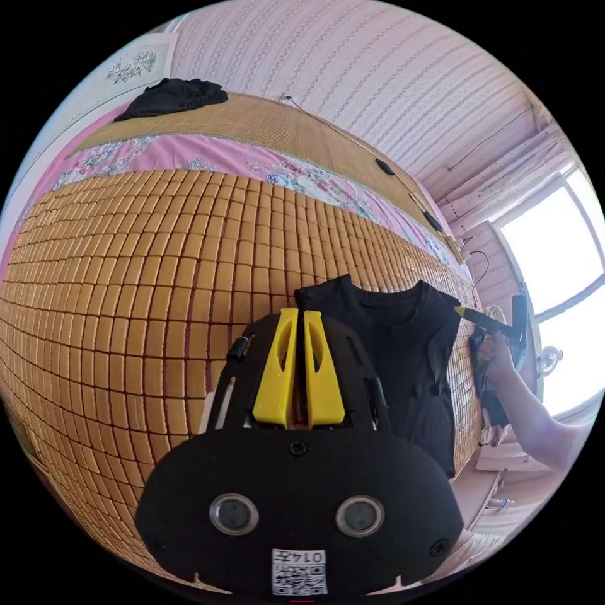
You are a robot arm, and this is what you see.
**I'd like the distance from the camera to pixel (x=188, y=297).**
188 millimeters.

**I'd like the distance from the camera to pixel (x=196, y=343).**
178 millimeters.

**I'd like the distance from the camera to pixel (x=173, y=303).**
178 millimeters.

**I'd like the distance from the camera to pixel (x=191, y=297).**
190 millimeters.

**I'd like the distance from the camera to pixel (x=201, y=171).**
251 millimeters.

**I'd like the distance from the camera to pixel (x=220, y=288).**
211 millimeters.

